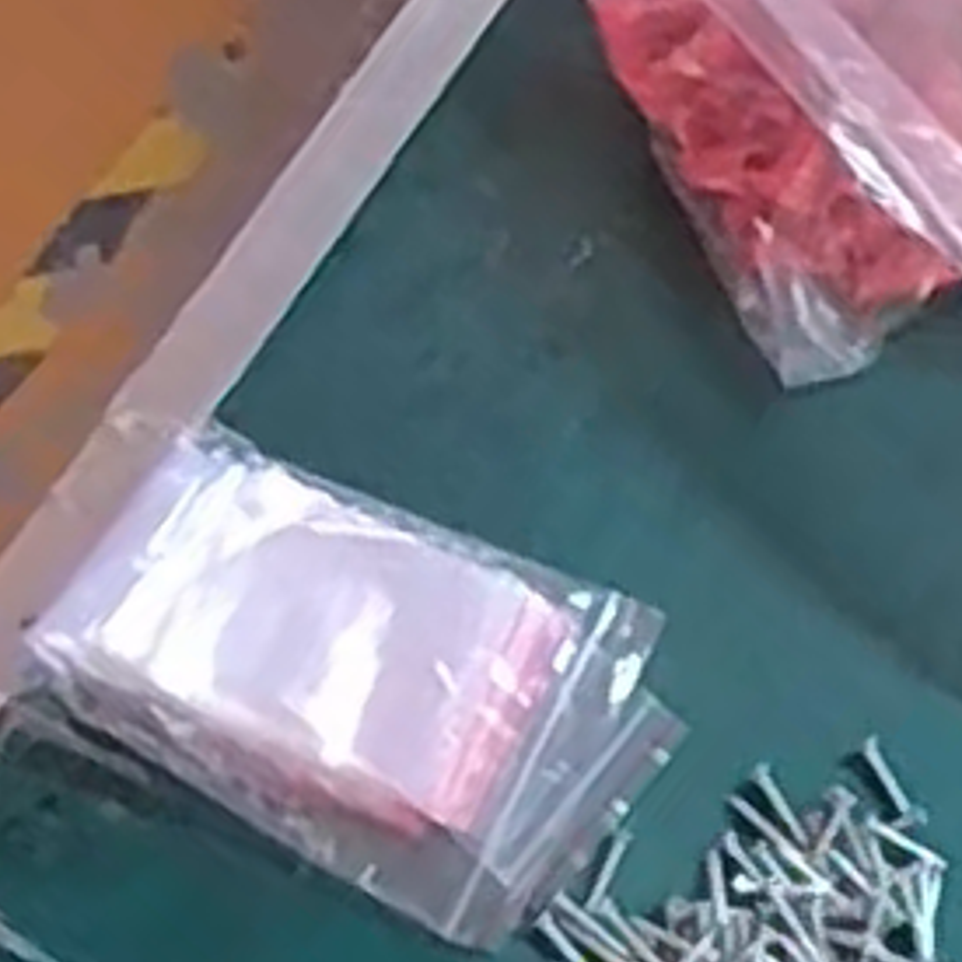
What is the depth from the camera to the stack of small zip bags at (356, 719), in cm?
41.5
